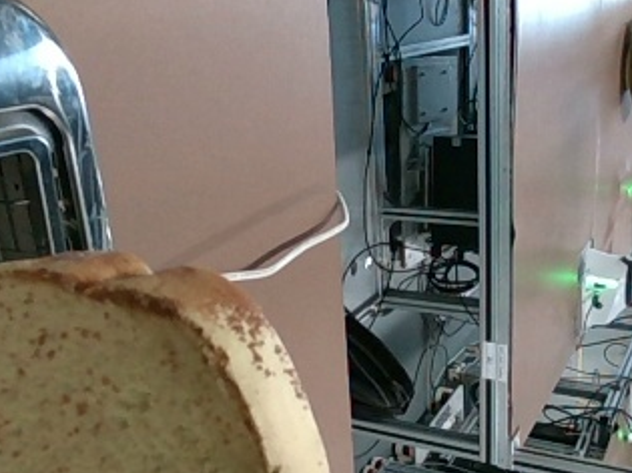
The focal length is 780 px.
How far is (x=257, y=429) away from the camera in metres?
0.15

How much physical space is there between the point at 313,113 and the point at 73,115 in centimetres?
50.6

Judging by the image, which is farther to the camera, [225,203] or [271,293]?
[271,293]

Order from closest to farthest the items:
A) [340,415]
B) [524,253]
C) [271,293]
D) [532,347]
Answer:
[271,293] → [340,415] → [524,253] → [532,347]

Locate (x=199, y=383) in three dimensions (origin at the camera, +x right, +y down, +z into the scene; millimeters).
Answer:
(-23, 30, 154)

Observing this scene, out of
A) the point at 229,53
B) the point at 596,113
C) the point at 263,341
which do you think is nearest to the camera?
the point at 263,341

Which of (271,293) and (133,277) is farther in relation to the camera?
(271,293)

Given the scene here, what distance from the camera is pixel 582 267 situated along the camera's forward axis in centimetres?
196.6

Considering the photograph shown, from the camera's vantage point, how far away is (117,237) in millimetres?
554

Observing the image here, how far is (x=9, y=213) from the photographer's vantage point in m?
0.27

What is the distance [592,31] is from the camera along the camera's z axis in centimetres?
186.9

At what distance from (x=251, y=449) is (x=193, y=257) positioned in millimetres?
483

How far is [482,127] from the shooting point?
1.40 metres

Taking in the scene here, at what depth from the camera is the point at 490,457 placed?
156.6 cm

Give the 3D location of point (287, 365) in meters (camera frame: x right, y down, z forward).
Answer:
(-0.006, 0.027, 0.158)

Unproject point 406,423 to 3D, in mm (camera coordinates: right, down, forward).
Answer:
(202, 421, 1716)

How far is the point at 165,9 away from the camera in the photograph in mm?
582

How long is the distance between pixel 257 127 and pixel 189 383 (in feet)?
1.81

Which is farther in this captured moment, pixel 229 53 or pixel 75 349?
pixel 229 53

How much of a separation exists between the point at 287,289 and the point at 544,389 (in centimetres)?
116.1

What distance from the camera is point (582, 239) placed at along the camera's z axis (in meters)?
1.95

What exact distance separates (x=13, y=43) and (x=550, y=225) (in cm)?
153.8

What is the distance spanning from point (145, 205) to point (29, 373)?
0.41 meters
